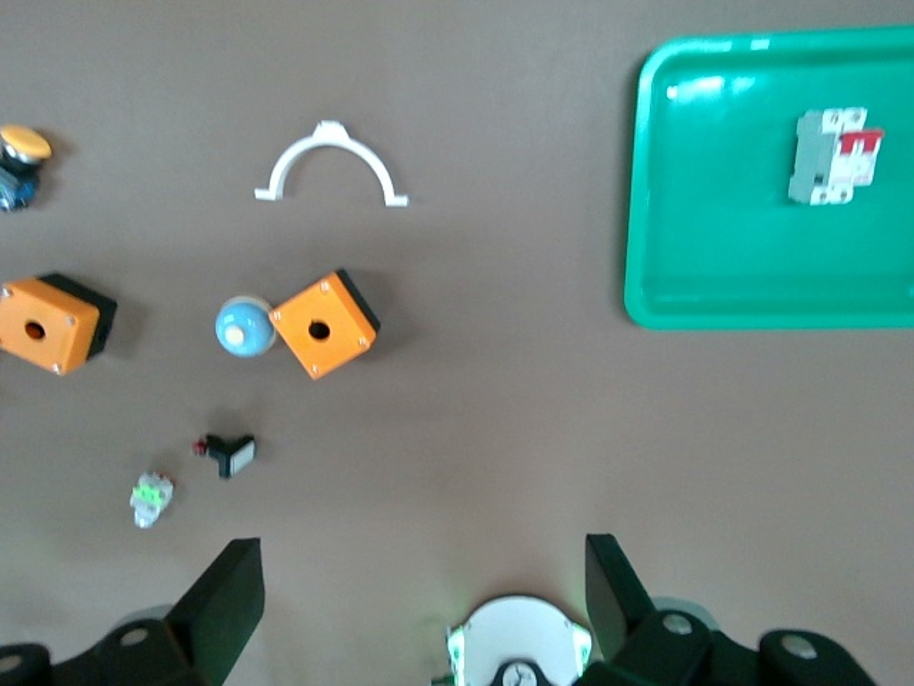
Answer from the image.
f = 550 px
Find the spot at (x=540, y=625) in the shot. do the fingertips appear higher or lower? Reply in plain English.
The fingertips are higher in the shot.

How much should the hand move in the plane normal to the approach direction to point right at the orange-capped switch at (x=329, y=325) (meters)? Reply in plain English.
The in-plane displacement from the gripper axis to the orange-capped switch at (x=329, y=325) amounts to 0.113 m to the left and 0.036 m up.

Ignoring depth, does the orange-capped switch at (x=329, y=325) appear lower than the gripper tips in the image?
No.

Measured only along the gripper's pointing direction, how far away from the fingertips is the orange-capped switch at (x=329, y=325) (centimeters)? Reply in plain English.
The fingertips would come level with the orange-capped switch at (x=329, y=325) after a forward move of 38.0 cm.

